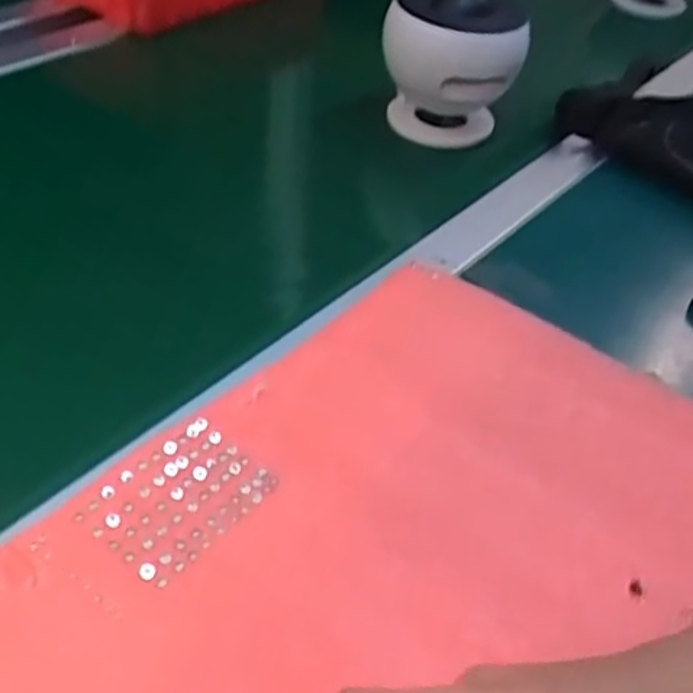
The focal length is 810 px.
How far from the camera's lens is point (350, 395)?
0.445 m

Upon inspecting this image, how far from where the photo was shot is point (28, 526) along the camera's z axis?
0.368 m

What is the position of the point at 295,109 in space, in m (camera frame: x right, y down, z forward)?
(-0.065, -0.299, 1.019)

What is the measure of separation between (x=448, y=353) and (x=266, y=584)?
0.571 ft

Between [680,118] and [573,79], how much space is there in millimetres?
473

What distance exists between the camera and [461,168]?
0.686m

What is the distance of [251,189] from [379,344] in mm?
652

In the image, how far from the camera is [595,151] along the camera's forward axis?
667 mm

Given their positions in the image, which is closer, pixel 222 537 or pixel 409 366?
pixel 222 537

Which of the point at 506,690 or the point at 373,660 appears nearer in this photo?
the point at 506,690

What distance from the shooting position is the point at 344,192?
0.839 metres

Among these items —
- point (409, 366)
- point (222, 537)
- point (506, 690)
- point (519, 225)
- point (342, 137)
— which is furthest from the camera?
point (342, 137)

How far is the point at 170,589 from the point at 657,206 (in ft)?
1.469

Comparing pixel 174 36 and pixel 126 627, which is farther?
pixel 174 36

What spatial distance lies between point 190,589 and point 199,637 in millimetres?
23

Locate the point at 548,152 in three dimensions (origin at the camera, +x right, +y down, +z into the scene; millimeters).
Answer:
(163, -156, 650)

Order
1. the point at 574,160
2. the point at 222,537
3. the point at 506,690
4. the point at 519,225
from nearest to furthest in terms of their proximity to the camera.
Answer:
the point at 506,690 → the point at 222,537 → the point at 519,225 → the point at 574,160

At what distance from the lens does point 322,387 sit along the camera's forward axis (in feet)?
1.459

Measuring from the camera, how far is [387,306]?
480mm

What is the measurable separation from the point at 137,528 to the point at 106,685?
0.071 meters

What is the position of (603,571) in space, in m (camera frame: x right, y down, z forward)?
(0.126, 0.110, 0.397)

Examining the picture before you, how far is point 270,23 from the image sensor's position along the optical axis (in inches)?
35.15

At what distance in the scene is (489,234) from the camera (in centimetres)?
56.9
